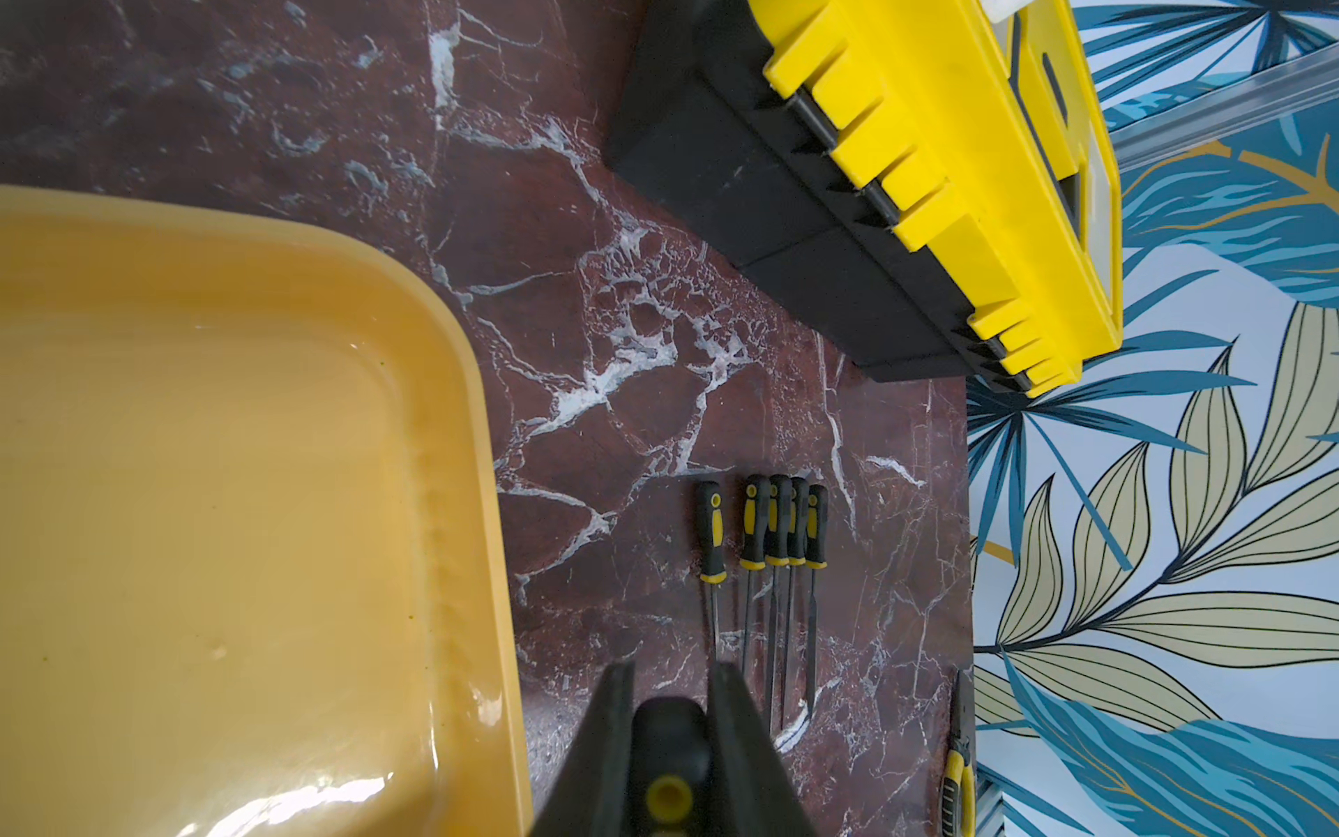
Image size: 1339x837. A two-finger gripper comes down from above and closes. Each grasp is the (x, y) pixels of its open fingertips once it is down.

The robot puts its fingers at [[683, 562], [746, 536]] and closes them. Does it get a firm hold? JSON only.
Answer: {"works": false, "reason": "blocked"}

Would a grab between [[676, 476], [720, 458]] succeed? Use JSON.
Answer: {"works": false, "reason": "misses"}

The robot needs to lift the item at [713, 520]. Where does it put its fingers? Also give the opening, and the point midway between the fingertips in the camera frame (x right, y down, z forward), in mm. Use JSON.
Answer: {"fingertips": [[669, 533], [735, 509]], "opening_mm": 60, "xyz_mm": [24, 64, 310]}

